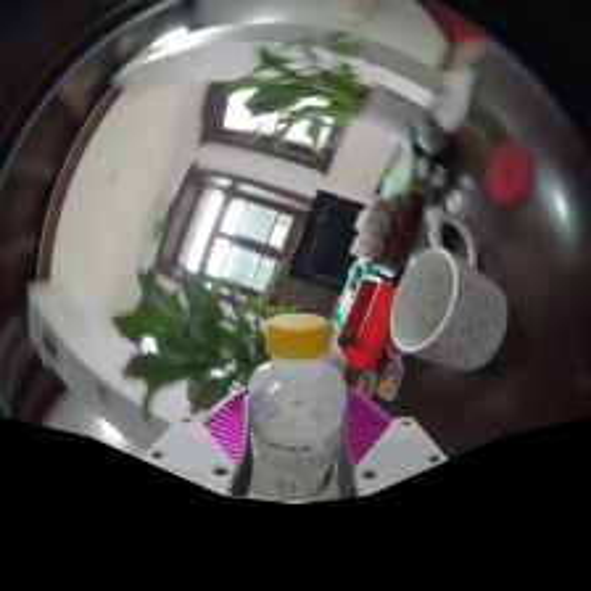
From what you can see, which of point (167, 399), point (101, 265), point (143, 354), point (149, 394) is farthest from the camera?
point (101, 265)

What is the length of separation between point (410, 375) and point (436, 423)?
0.09 metres

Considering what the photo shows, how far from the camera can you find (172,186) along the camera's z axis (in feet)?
9.81

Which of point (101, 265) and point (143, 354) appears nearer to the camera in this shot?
point (143, 354)

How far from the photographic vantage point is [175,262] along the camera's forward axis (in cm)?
354.6

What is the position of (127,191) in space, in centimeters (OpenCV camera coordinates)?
(-221.5, -136.1, 217.4)

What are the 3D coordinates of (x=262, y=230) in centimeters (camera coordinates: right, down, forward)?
(-53.1, -100.5, 351.8)

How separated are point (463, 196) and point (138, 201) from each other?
3.55 m

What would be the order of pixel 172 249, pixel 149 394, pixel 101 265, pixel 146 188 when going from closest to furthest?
1. pixel 149 394
2. pixel 101 265
3. pixel 146 188
4. pixel 172 249

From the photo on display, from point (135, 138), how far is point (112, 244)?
144.5 centimetres

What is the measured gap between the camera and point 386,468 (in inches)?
2.40

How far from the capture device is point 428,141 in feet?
0.93

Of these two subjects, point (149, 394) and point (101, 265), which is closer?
point (149, 394)

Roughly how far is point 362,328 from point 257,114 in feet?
2.00

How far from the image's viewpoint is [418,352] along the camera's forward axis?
5.99 inches

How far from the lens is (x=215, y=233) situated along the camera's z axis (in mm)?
3489

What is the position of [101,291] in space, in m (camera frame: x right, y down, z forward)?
(-2.708, -0.043, 2.326)

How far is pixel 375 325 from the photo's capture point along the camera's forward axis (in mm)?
336

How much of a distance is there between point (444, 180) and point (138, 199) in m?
3.49

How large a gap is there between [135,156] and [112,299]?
2.07 metres

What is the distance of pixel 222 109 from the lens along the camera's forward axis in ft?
8.38

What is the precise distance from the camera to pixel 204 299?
1.272ft
